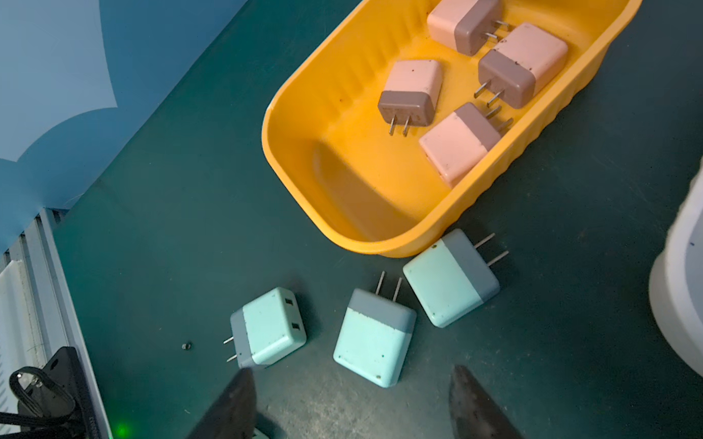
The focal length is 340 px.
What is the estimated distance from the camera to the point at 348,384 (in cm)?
24.1

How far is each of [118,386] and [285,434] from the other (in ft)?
0.585

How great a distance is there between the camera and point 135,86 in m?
0.422

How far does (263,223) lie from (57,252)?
0.302 metres

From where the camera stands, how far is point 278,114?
0.271 metres

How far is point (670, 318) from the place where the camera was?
0.153 m

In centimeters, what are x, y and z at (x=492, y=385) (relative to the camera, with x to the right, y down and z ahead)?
(8.4, 9.2, 21.2)

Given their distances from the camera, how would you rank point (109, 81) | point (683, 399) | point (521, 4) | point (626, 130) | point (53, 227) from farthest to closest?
point (53, 227)
point (109, 81)
point (521, 4)
point (626, 130)
point (683, 399)

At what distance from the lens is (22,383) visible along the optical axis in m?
0.356

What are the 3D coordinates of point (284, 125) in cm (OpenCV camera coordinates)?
(-5.5, -7.3, 27.6)

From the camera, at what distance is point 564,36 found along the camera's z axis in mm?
260

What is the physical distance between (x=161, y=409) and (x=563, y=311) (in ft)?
1.019

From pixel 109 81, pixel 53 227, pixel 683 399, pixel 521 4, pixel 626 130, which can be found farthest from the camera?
pixel 53 227

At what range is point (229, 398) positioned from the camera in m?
0.088

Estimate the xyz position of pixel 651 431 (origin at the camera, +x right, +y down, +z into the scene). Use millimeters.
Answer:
(151, 99, 182)

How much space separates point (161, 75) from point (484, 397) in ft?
1.627

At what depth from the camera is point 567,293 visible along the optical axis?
0.698ft

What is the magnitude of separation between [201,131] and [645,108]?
16.04 inches

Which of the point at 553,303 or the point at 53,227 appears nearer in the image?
the point at 553,303

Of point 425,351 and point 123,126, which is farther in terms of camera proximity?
point 123,126

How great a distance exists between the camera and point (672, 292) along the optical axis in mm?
143

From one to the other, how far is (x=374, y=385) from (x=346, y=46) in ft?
0.786

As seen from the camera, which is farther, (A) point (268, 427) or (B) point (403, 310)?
(A) point (268, 427)
